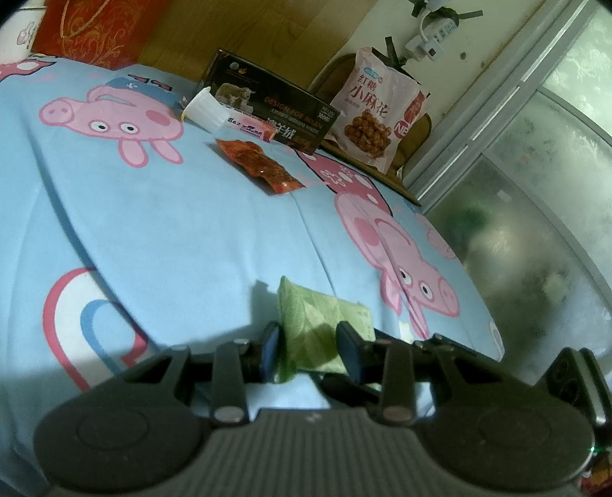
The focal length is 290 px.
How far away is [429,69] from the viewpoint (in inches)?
22.22

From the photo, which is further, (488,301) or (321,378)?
(488,301)

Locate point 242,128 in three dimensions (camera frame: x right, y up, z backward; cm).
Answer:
(-8.9, 16.7, -32.3)

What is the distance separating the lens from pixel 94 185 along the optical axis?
13.4 cm

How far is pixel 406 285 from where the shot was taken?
303 mm

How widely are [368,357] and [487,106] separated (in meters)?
0.859

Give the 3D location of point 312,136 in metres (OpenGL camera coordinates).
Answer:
(-0.002, 0.186, -0.396)

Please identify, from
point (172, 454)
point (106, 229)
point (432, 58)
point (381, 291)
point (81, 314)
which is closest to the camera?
point (172, 454)

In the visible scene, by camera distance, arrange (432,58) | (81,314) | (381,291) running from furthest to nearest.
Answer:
(432,58) > (381,291) > (81,314)

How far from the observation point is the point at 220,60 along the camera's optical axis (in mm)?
270

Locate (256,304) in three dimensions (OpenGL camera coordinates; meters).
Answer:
(-0.033, -0.025, -0.161)

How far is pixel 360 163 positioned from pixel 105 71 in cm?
48.5

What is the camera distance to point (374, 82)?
0.492m

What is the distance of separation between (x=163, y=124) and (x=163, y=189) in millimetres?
115

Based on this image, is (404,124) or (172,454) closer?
(172,454)

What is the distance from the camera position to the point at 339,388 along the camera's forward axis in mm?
145

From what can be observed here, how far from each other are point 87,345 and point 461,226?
2.509 feet

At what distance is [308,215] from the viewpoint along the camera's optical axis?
10.72 inches

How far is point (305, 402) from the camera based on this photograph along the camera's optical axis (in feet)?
0.449

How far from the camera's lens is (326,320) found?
0.158 meters

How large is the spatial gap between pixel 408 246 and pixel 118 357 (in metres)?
0.377

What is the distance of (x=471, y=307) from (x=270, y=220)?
36.4 cm

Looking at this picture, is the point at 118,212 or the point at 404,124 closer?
the point at 118,212
